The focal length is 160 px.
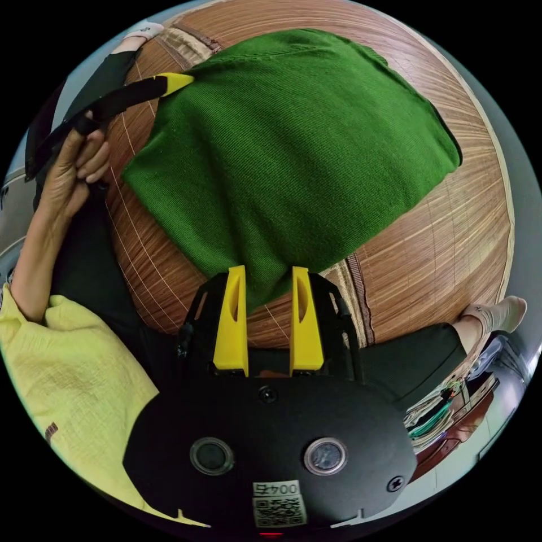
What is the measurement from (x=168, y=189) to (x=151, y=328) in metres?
0.300

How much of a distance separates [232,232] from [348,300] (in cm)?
16.8

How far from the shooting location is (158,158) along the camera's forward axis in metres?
0.114

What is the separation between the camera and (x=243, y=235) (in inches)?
5.61

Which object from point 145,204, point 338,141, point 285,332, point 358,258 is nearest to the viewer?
point 338,141

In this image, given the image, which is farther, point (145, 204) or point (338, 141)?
point (145, 204)

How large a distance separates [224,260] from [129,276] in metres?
0.234

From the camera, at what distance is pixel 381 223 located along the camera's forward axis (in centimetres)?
11.4

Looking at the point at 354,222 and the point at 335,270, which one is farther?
the point at 335,270

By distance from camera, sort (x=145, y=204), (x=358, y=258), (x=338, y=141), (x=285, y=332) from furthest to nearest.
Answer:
(x=285, y=332) → (x=358, y=258) → (x=145, y=204) → (x=338, y=141)

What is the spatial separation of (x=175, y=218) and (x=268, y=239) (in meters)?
0.100

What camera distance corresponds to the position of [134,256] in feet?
0.685

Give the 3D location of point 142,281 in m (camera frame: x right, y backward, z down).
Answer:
(-0.225, -0.228, 0.012)

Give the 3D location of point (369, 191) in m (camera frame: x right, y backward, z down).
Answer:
(0.083, -0.103, -0.068)

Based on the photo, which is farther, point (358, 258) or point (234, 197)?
point (358, 258)

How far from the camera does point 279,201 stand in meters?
0.120

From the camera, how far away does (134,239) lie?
195 mm

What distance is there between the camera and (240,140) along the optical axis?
96mm

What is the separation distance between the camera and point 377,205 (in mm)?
107

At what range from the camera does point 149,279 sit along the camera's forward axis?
8.73 inches

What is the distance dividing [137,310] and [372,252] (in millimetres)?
449

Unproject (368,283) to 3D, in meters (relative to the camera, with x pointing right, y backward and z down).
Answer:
(0.132, -0.185, 0.011)

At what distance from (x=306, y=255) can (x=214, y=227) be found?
94mm
